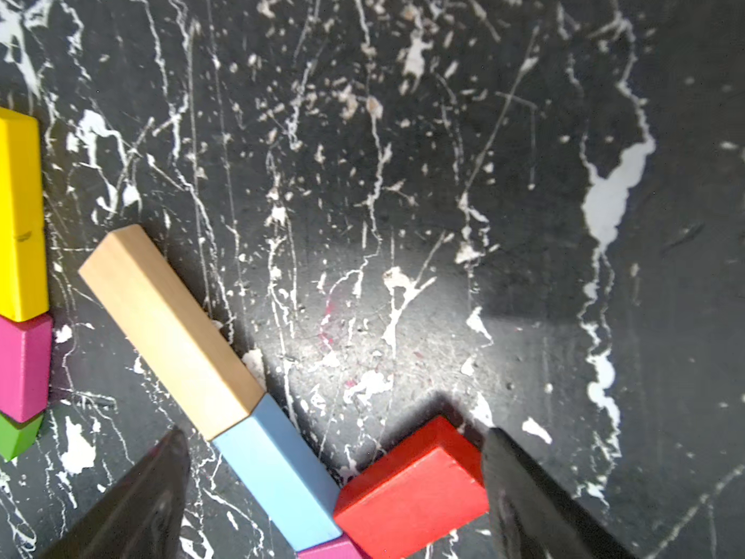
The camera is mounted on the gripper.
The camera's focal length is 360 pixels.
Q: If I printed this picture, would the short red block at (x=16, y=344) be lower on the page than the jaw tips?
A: No.
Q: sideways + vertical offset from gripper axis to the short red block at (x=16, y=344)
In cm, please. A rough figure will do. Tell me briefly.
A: Go 16 centimeters to the left and 3 centimeters down.
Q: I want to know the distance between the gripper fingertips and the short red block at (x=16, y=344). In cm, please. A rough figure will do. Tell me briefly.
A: Around 18 centimeters, I'd say.
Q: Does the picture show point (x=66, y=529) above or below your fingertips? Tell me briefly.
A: Point (x=66, y=529) appears below the fingertips in the picture.
